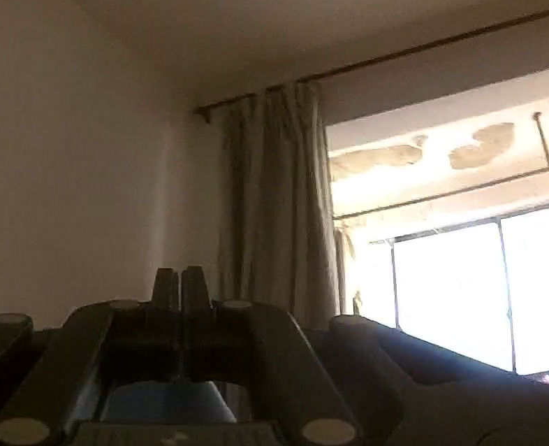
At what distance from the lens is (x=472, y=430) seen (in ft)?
0.198

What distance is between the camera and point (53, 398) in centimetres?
6.4

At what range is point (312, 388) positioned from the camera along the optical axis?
7.2 centimetres

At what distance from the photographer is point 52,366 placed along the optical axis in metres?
0.072

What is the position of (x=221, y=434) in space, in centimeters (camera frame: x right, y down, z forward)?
(-0.6, 2.6, 6.1)

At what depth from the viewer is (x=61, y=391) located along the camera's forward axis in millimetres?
66

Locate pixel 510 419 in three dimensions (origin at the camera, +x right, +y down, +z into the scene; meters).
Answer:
(0.033, 0.026, 0.062)

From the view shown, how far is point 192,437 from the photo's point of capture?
6.0cm

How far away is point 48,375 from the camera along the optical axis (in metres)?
0.069

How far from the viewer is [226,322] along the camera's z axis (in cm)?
10.1

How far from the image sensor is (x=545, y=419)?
0.062 meters
